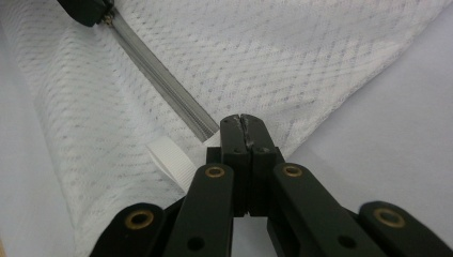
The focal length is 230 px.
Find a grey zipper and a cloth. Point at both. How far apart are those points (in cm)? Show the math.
Grey zipper: at (187, 108), depth ≈ 11.3 cm
Cloth: at (270, 60), depth ≈ 12.0 cm
Gap across the image ≈ 4.9 cm
Depth gap = 12.0 − 11.3 = 0.7 cm
Total distance = √(gap across the image² + depth gap²) = √(4.9² + 0.7²) = 4.9 cm
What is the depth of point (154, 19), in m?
0.161
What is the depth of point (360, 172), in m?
0.101
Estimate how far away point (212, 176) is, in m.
0.067
